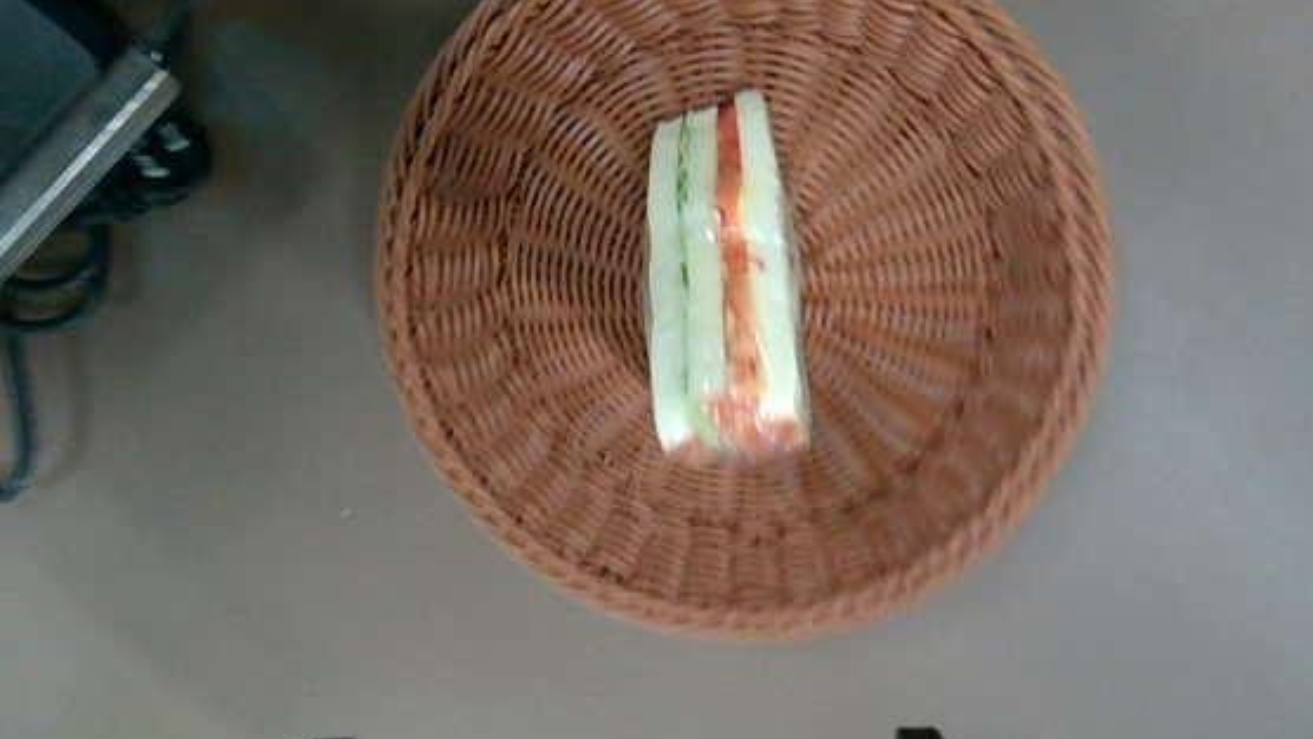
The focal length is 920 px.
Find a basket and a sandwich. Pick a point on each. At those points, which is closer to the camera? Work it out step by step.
Basket: at (520, 487), depth ≈ 41.2 cm
Sandwich: at (726, 275), depth ≈ 32.2 cm
Compare the depths: 32.2 < 41.2
Answer: sandwich
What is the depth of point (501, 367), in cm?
41.9
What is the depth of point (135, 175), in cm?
39.0
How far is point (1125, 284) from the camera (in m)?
0.40
